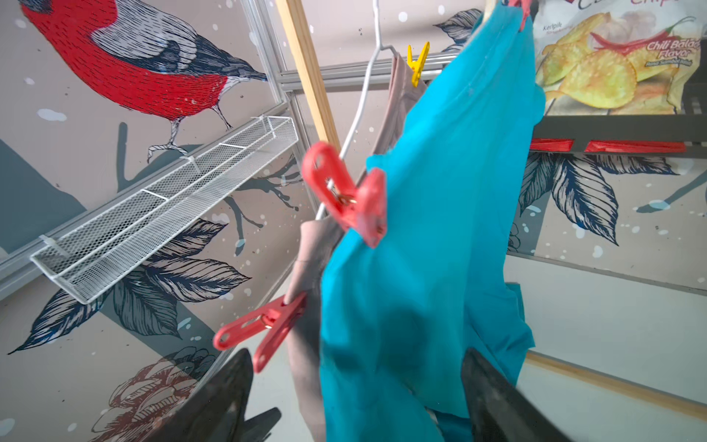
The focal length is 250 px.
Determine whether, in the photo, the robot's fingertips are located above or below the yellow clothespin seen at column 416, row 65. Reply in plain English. The robot's fingertips appear below the yellow clothespin seen at column 416, row 65 in the photo.
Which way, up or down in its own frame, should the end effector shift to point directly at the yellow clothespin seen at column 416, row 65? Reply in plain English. To aim directly at the yellow clothespin seen at column 416, row 65, the end effector must shift, in its own frame, up.
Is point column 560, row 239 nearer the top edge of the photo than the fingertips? Yes.
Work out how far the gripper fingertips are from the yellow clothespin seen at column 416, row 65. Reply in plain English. The yellow clothespin seen at column 416, row 65 sits 12.7in from the gripper's fingertips.
